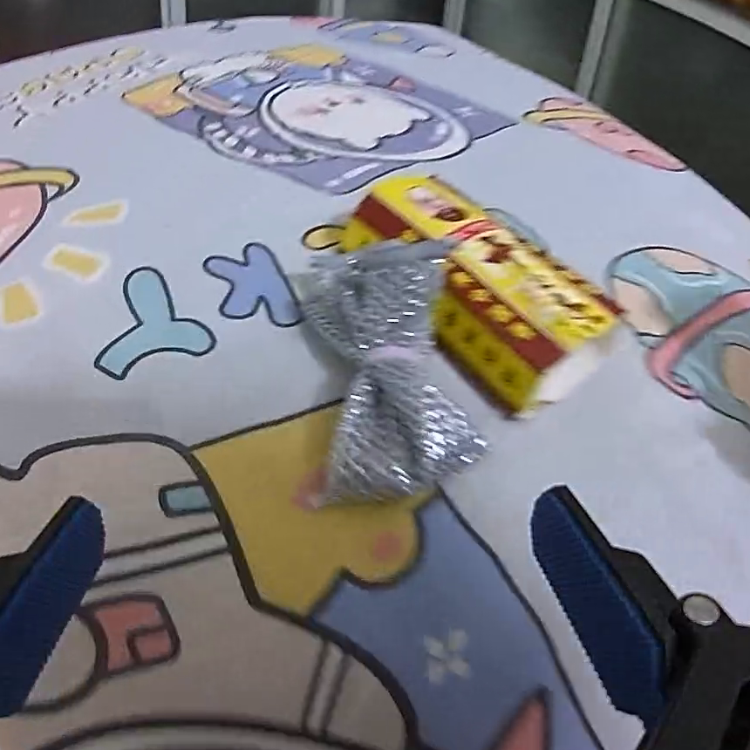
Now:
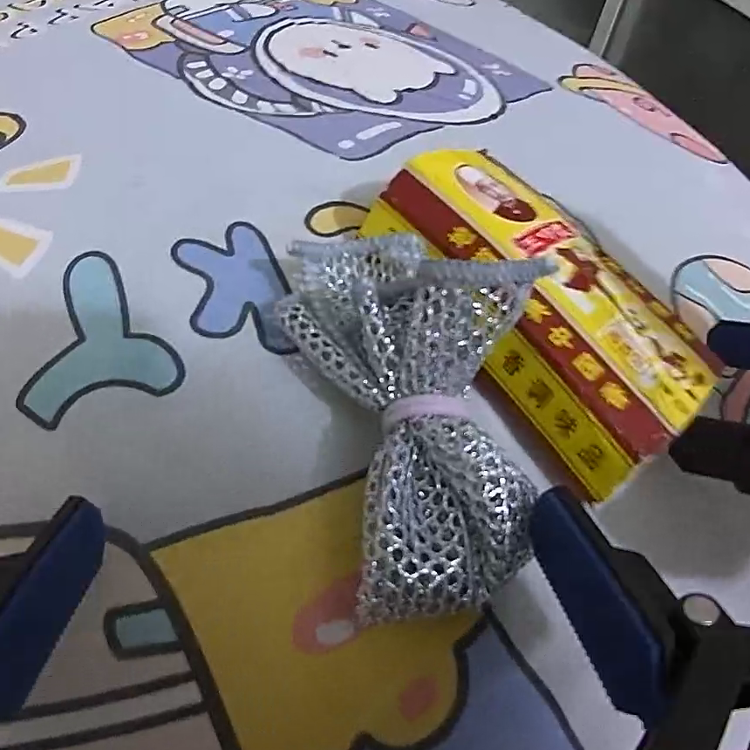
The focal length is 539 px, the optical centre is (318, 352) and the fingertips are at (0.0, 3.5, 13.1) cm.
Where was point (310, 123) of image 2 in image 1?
[306, 168]
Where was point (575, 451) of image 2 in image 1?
[496, 374]
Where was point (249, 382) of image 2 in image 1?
[263, 345]
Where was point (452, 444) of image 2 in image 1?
[401, 380]
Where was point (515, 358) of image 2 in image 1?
[451, 315]
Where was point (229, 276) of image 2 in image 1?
[247, 279]
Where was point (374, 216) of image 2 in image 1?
[351, 232]
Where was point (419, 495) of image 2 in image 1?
[375, 416]
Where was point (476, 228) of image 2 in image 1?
[418, 229]
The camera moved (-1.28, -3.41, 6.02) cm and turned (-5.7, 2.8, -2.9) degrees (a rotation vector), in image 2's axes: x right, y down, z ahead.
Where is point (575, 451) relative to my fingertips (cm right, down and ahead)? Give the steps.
In image 1: (496, 374)
Lens distortion: noticeable, but triangulation still works here
With the camera's turn undone = (496, 374) rotated by (5.7, -2.8, 2.9) degrees = (467, 329)
Disparity in y = 329 - 451 = -122 px
Pixels from centre = 329 - 352 = -23 px
Depth = (focal length · move down - pixels from centre · move ahead) / disparity = (539 · (-3.41) - (-23) · 6.02) / (-122) = (-1837.99 - (-138.46)) / (-122) = -1699.53 / (-122) = 13.9 cm
Right of the camera ≈ 7.3 cm
Down from the camera ≈ 2.8 cm
From the fingertips = (right, down, depth) - fingertips = (7.3, 2.8, 13.9) - (0.0, 3.5, 13.1) = (7.3, -0.7, 0.8) cm
Between the fingers? no
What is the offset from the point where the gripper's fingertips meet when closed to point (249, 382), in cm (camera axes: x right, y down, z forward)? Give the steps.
In image 1: (263, 345)
Lens distortion: small
With the camera's turn undone = (263, 345) rotated by (5.7, -2.8, 2.9) degrees = (238, 287)
Disparity in y = 287 - 382 = -95 px
Pixels from centre = 287 - 352 = -65 px
Depth = (focal length · move down - pixels from centre · move ahead) / disparity = (539 · (-3.41) - (-65) · 6.02) / (-95) = (-1837.99 - (-391.3)) / (-95) = -1446.69 / (-95) = 15.2 cm
Right of the camera = (x - centre x) · depth / focal length = (249 - 318) · 15.2 / 539 = -1.9 cm
Down from the camera = (y - centre y) · depth / focal length = (382 - 352) · 15.2 / 539 = 0.8 cm
From the fingertips = (right, down, depth) - fingertips = (-1.9, 0.8, 15.2) - (0.0, 3.5, 13.1) = (-1.9, -2.7, 2.1) cm
Between the fingers? no
